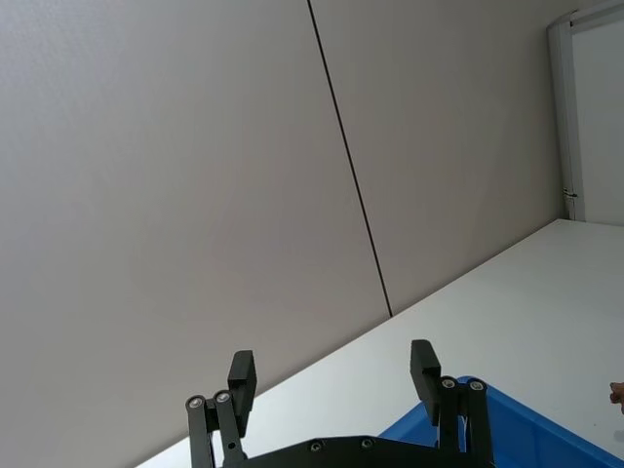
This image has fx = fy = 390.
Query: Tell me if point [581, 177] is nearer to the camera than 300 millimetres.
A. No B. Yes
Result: A
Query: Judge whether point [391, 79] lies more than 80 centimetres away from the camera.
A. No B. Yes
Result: A
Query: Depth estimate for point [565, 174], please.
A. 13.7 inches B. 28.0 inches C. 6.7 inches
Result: B
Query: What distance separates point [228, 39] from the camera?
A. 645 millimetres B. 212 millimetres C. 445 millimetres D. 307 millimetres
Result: C
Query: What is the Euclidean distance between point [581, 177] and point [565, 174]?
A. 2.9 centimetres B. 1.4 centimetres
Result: A
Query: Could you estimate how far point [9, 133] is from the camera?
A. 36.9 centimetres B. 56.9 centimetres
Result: A
